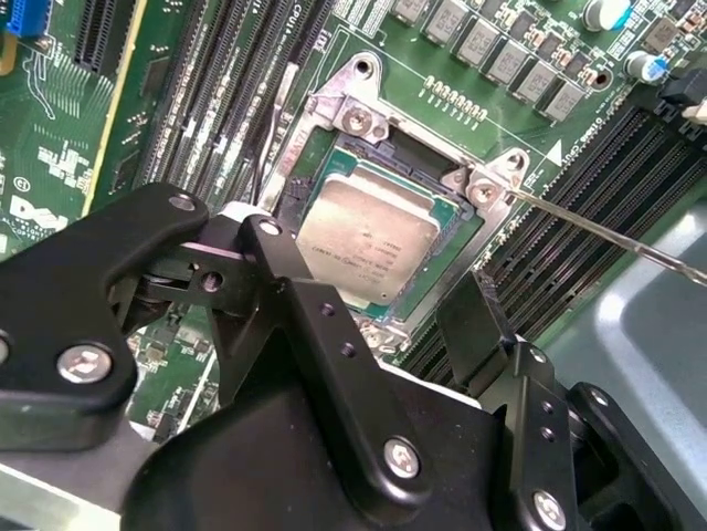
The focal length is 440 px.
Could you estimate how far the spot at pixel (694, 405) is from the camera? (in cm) 12.5 centimeters
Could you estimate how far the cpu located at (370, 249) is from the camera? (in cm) 14.9 centimeters
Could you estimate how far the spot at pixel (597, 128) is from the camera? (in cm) 13.5 centimeters
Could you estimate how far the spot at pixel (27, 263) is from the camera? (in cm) 6.8 centimeters
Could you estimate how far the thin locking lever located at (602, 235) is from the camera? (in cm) 10.3 centimeters
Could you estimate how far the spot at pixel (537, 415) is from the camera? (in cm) 9.1 centimeters
